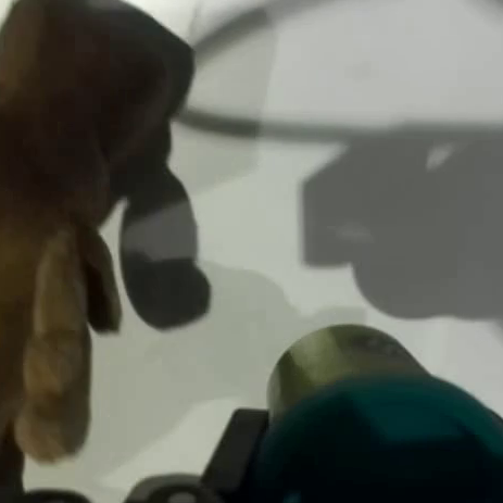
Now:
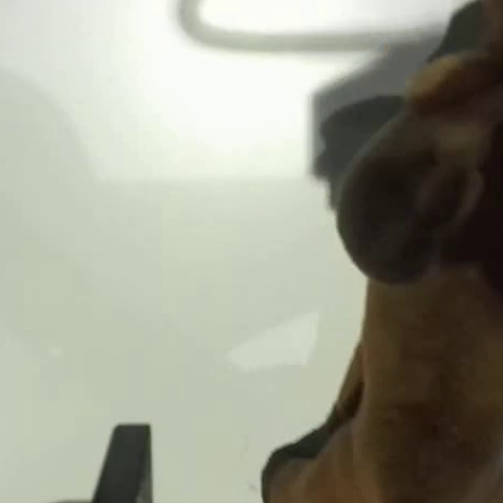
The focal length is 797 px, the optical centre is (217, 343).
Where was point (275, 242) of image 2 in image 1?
out of view
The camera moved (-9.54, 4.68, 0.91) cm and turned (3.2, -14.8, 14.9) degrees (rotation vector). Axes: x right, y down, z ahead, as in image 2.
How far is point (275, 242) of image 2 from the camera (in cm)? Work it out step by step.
Match in image 1: out of view, so can't triangulate
Depth ≈ 29.3 cm
